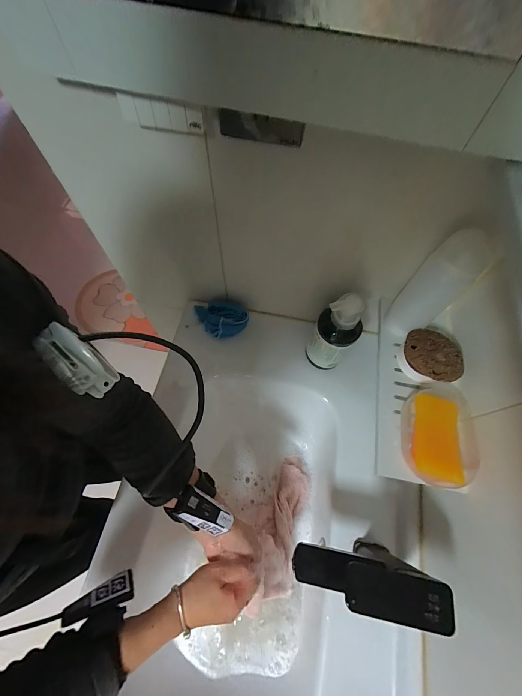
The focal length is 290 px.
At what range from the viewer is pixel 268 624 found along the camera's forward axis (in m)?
0.473

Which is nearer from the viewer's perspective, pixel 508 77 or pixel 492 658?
pixel 508 77

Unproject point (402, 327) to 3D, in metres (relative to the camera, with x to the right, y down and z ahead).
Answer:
(0.219, -0.031, 0.452)

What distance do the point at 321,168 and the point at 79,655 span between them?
575 mm

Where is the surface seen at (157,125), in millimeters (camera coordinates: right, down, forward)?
(-104, -224, 294)

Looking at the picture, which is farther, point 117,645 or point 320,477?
point 320,477

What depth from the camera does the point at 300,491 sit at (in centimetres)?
56.7

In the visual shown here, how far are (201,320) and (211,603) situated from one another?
0.440m

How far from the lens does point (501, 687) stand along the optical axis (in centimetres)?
32.7

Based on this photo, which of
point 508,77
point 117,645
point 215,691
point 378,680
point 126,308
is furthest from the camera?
point 126,308

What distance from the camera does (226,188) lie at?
37.9cm

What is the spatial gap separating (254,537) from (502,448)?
0.355 metres

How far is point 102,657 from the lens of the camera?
295 millimetres

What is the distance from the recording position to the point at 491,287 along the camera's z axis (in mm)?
419

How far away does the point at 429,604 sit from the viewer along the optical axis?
29.0 centimetres

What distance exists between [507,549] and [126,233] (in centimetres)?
69.9

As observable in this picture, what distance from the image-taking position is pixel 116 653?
0.988ft

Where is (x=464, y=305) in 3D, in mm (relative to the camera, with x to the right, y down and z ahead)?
(317, -66, 456)

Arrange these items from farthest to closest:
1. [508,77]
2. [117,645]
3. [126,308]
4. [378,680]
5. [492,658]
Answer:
[126,308] > [378,680] > [492,658] > [117,645] > [508,77]

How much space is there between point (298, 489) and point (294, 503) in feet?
0.082

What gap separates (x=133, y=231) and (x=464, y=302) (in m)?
0.538

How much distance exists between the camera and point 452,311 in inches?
18.53

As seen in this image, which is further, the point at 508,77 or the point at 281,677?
the point at 281,677
